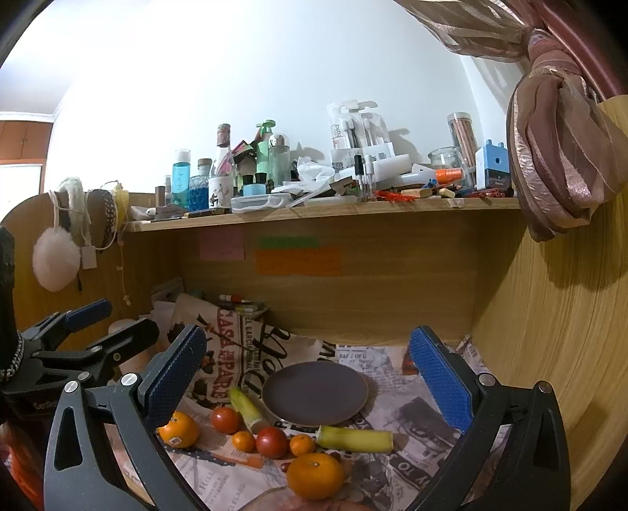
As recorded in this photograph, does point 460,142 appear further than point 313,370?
No

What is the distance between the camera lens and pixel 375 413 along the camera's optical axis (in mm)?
342

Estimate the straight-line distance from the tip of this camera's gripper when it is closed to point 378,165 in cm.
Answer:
26.7

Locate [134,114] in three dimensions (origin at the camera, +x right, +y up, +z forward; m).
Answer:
(-0.688, 0.582, 0.650)

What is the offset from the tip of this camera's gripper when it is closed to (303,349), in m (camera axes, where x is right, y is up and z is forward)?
(-0.009, -0.163, 0.396)

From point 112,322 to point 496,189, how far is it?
2.417ft

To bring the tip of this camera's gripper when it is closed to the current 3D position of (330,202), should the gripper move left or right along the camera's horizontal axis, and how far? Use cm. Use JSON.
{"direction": "right", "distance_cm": 2.7}

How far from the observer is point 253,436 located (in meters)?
0.280

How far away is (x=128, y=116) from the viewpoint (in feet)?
2.168

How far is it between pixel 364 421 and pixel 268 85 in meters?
0.775

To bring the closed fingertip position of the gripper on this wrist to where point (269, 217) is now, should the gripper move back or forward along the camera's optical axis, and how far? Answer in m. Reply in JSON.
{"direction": "forward", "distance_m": 0.195}

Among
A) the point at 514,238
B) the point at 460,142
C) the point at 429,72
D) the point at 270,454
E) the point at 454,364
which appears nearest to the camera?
the point at 454,364

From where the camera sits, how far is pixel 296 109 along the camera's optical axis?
51.0 centimetres

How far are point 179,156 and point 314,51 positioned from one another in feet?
1.453

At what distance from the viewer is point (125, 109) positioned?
66.4 centimetres

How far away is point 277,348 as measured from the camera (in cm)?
50.9

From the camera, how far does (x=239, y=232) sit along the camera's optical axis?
581 millimetres

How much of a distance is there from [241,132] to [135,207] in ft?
1.068

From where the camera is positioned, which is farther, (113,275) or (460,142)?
(113,275)

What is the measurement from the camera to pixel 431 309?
485mm

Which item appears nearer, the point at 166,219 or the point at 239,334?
the point at 166,219

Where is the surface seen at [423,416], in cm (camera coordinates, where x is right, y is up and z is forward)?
(19.4, -25.9, 31.2)

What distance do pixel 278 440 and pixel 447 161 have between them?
495 millimetres

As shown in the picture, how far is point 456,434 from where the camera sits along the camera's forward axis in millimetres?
249

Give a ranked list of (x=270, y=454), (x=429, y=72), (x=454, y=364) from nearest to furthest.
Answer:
(x=454, y=364) < (x=270, y=454) < (x=429, y=72)

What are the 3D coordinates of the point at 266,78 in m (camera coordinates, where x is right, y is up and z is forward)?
(-0.111, 0.488, 0.514)

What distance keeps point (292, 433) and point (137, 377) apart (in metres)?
0.341
